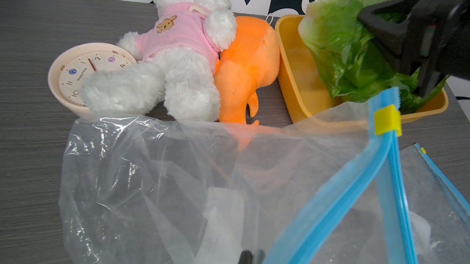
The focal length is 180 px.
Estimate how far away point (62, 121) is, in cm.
28.9
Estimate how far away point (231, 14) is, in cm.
27.0
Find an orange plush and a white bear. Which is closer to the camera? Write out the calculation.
Orange plush: at (246, 71), depth: about 30.0 cm
White bear: at (180, 57), depth: about 25.9 cm
Depths: 25.9 < 30.0
Answer: white bear
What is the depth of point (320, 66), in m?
0.275
